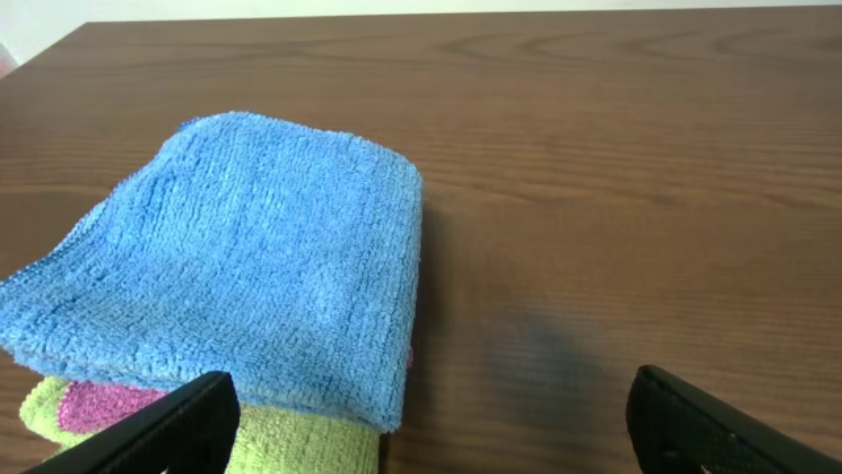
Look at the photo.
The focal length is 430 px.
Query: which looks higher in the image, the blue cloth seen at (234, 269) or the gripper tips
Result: The blue cloth seen at (234, 269)
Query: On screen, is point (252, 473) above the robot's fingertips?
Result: Nope
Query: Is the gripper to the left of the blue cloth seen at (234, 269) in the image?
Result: Nope
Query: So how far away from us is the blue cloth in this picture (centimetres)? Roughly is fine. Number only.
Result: 17
